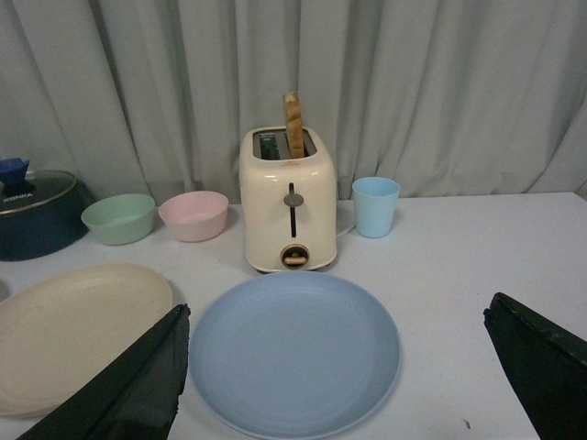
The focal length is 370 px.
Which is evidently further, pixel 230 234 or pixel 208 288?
pixel 230 234

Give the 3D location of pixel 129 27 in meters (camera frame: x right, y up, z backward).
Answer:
(-0.247, 0.297, -0.544)

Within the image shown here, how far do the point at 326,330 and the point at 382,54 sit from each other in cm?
42.4

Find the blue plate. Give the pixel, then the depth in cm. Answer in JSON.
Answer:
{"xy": [293, 352], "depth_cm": 40.5}

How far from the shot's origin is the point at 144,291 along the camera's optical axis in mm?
495

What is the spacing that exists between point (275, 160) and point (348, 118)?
211 millimetres

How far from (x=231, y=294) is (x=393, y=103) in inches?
16.20

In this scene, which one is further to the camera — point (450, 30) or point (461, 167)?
point (461, 167)

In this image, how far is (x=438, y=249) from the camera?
0.586 m

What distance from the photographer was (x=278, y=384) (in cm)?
37.1

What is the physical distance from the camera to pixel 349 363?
391 mm

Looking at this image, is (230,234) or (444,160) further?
(444,160)

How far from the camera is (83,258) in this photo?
0.586 metres

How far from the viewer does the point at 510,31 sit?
56.0 centimetres

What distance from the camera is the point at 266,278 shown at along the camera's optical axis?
489mm

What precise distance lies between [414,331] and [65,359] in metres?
0.401

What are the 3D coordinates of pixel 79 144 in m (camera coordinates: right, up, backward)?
(-0.373, 0.140, -0.630)

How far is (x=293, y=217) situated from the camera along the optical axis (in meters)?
0.466
